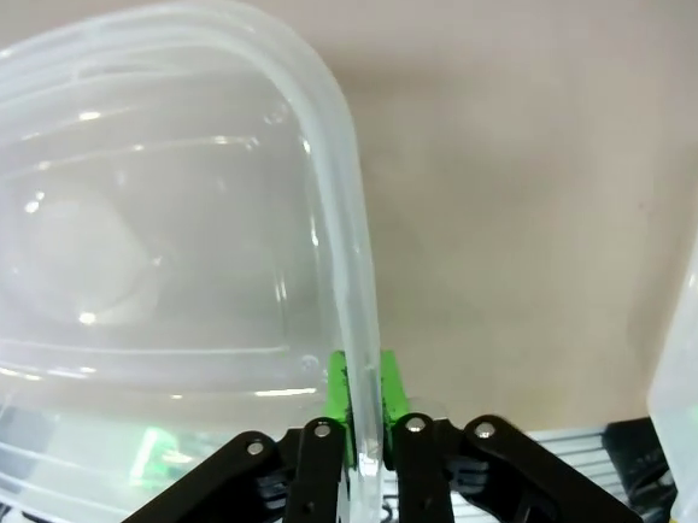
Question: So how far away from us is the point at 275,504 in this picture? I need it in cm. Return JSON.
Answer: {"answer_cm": 9.8}

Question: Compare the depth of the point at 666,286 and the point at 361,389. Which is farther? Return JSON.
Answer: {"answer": "point at 666,286"}

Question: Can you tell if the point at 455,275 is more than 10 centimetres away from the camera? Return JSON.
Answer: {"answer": true}

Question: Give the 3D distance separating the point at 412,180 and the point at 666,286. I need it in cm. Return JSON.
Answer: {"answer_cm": 15.9}

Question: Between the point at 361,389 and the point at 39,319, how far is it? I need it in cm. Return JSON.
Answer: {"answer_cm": 22.9}

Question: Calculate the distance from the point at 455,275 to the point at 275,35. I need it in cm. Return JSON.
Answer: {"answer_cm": 13.4}

